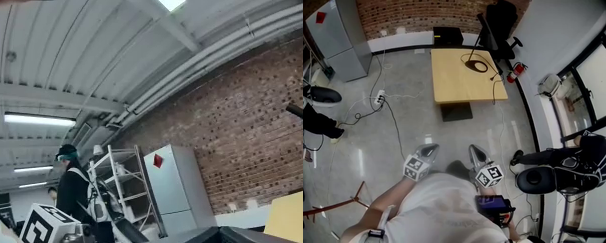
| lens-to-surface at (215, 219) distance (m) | 1.83 |
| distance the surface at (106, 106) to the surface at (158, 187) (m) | 1.98 |
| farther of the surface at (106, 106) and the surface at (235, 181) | surface at (106, 106) |
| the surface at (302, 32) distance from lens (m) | 1.32 |
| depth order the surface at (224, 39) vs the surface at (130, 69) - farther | surface at (130, 69) |
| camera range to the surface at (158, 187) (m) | 1.95 |
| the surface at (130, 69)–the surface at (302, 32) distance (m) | 2.69 |
